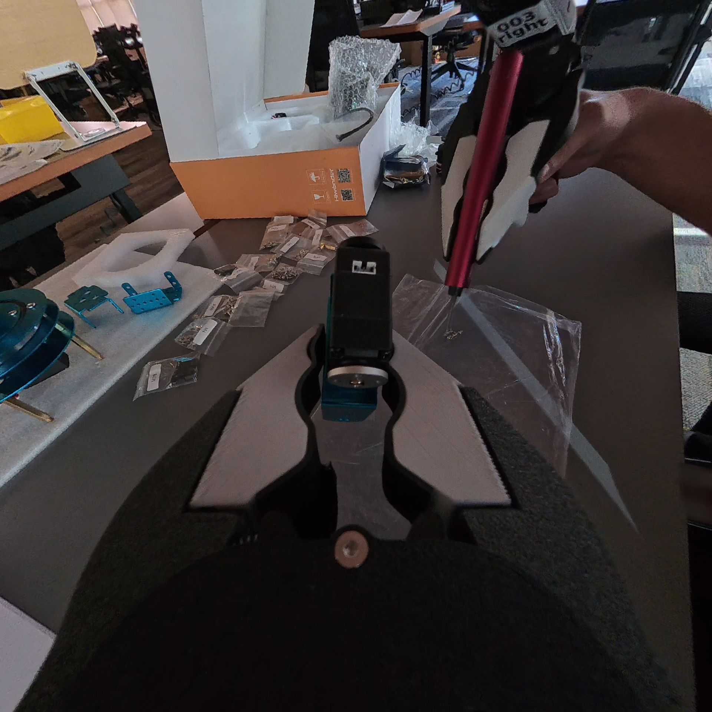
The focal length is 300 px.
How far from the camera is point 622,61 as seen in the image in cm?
142.9

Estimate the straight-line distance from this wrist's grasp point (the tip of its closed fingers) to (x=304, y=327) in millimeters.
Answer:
163

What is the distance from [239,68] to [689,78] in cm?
442.4

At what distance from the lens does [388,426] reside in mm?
81

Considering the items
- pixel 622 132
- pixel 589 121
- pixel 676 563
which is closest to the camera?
pixel 676 563

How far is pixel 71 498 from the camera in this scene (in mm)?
227

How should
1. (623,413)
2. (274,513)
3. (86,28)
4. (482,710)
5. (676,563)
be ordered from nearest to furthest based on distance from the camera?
(482,710) → (274,513) → (676,563) → (623,413) → (86,28)

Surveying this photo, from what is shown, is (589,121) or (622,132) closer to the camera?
(589,121)

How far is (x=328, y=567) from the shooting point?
0.049 m

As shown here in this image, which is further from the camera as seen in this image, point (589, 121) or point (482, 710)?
point (589, 121)

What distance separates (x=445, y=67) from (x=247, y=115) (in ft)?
13.369

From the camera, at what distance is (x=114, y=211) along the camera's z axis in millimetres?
2389

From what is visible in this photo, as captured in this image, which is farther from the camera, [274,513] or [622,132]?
[622,132]

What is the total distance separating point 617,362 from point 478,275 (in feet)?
0.478

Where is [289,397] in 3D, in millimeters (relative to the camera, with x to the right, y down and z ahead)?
(-20, 12, 90)

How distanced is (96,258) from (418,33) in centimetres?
253.4

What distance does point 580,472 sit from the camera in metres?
0.191

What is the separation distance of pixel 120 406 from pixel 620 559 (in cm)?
38.4

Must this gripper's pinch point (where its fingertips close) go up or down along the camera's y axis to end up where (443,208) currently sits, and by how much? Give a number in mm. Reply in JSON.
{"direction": "up", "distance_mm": 111}

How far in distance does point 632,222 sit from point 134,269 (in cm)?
60.4

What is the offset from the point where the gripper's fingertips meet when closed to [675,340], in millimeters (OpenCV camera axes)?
(259, 2, 89)

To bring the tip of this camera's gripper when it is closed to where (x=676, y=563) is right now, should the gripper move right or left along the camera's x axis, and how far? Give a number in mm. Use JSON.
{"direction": "right", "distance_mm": 170}

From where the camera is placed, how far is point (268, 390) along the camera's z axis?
0.092m

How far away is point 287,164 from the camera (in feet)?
1.299

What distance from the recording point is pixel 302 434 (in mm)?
78

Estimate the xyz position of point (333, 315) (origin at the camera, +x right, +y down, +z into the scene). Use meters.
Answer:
(-0.007, -0.013, 0.096)

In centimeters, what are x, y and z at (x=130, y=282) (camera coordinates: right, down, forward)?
(-28.8, -9.3, 38.1)
